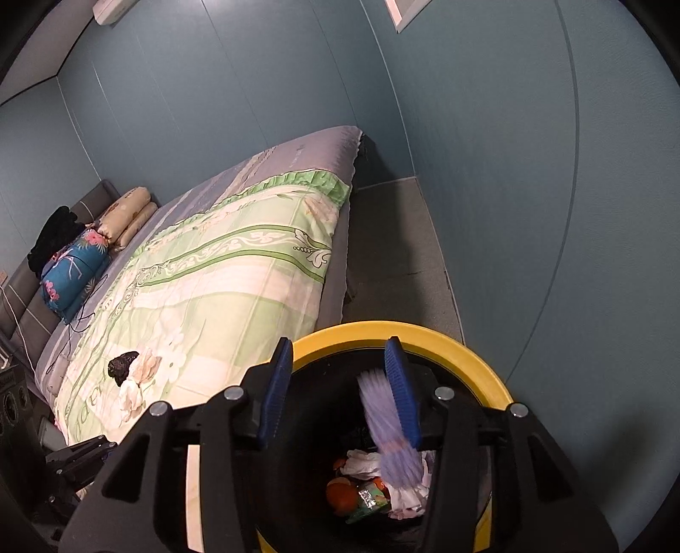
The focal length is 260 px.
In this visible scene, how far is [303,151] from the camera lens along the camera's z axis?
1093mm

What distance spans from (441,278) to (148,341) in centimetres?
94.4

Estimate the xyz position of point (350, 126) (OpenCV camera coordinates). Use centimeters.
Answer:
(6.4, -87.0, 134.8)

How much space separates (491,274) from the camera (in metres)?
0.386

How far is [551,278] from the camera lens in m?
0.183

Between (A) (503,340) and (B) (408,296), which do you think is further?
(B) (408,296)

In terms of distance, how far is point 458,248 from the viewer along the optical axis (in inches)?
26.18

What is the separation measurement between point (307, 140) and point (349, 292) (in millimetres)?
870

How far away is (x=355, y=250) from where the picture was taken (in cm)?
124.3

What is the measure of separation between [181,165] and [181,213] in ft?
2.358

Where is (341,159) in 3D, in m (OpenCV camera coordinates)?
(0.009, -0.478, 0.996)

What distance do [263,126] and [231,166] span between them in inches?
15.37

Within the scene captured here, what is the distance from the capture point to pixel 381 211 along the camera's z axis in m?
1.417

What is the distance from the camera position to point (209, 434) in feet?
0.198

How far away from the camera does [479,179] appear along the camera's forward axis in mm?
350

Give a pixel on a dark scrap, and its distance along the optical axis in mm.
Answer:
[123,363], 337 mm

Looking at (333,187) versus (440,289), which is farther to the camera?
(440,289)

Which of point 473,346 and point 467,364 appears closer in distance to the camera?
point 467,364
